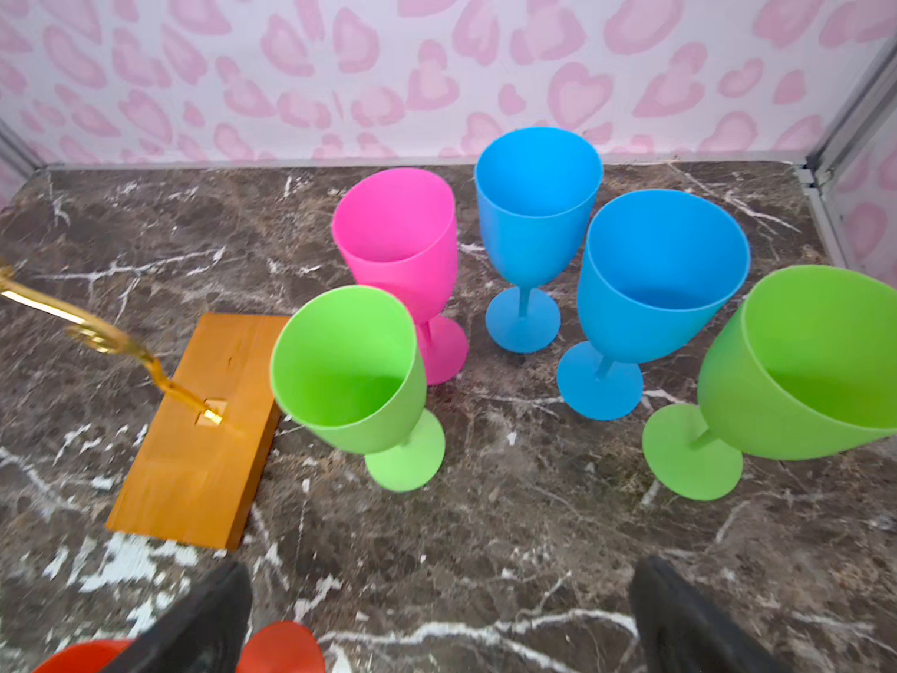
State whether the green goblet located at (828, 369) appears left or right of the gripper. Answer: From what I can see, right.
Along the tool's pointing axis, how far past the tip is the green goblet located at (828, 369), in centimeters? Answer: Around 13.5 centimeters to go.
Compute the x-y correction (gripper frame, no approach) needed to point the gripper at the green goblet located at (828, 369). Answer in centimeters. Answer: Shift 22.6 centimeters to the right and 2.1 centimeters down.
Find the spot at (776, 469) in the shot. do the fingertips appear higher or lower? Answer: In the shot, the fingertips appear lower than the spot at (776, 469).
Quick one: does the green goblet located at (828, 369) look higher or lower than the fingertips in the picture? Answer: The green goblet located at (828, 369) is higher in the picture.
